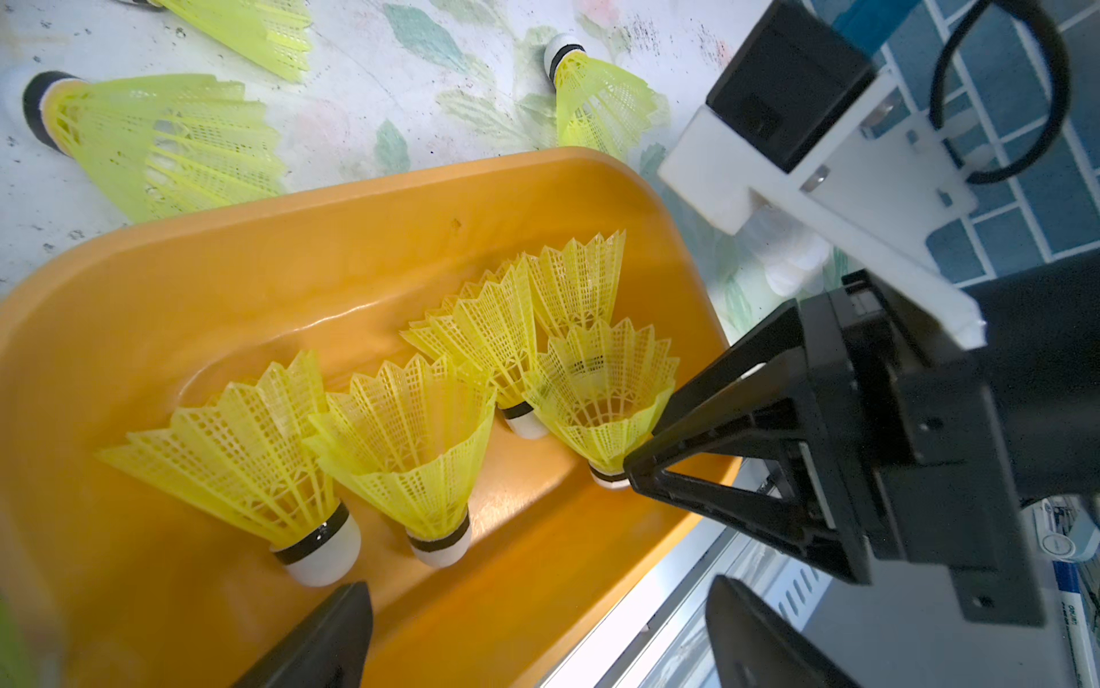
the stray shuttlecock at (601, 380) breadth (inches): 2.4
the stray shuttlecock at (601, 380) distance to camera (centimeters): 19.0
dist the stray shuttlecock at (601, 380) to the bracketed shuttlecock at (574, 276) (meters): 0.050
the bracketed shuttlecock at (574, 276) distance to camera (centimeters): 17.7
